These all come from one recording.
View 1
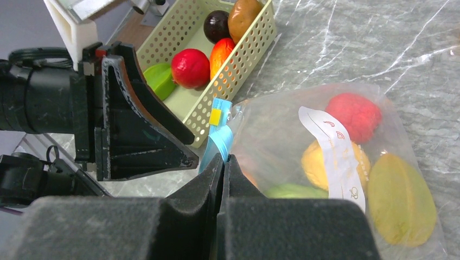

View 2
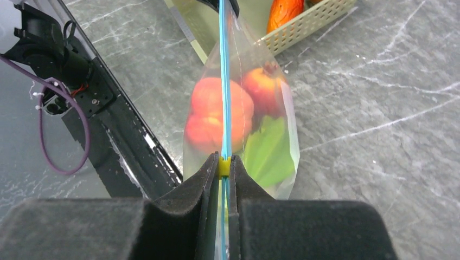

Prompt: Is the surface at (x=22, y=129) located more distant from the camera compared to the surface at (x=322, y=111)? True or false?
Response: True.

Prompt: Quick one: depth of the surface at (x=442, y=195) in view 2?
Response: 32.8cm.

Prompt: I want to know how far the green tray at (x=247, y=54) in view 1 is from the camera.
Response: 40.0cm.

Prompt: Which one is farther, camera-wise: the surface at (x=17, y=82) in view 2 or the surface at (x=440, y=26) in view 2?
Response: The surface at (x=17, y=82) in view 2.

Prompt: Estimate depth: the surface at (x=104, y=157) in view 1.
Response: 18.1cm.

